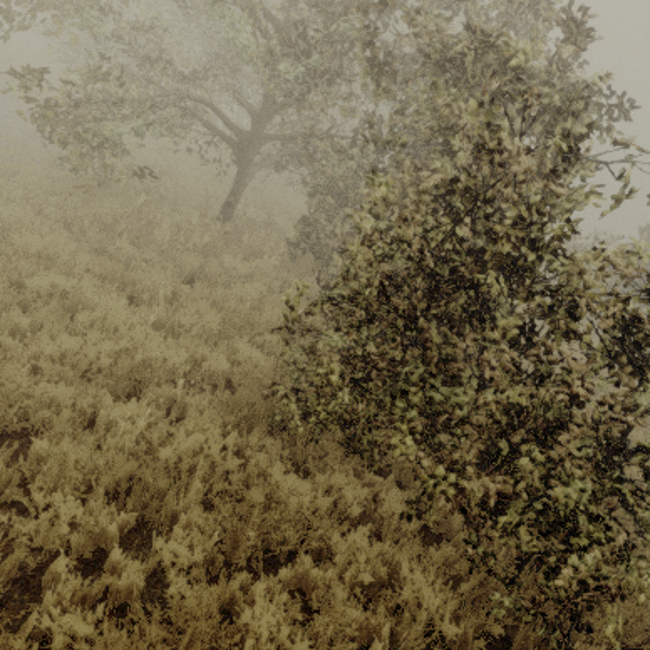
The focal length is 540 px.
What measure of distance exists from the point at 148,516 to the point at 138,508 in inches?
6.0

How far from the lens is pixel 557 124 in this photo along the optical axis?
14.7ft

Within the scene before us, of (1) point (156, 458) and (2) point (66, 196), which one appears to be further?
(2) point (66, 196)

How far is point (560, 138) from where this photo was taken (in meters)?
3.30

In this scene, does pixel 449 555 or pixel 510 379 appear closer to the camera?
pixel 510 379

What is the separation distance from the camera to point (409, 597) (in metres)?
4.39

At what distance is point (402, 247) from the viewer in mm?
4339

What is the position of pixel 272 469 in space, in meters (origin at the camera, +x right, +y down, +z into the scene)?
(-0.46, 1.35, 5.55)

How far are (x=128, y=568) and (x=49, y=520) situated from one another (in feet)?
3.10

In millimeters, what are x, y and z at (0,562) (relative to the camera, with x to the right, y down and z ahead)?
(-2188, 1592, 4373)

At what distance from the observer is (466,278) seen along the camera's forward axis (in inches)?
163

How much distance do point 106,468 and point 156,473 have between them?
1.27ft

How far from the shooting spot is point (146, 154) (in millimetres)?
16211

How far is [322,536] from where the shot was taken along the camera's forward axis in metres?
5.19

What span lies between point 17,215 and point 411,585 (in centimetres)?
771

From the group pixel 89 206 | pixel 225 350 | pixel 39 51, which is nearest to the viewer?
pixel 225 350

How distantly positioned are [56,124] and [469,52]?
7.03m

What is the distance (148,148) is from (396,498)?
14962 millimetres

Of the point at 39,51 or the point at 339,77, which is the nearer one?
the point at 339,77

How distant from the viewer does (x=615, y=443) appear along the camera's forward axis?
411 cm

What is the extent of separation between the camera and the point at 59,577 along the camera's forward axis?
4168mm

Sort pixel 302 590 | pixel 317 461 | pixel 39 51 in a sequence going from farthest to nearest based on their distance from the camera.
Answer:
pixel 39 51, pixel 317 461, pixel 302 590

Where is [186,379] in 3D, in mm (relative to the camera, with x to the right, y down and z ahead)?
(-1627, 610, 7061)
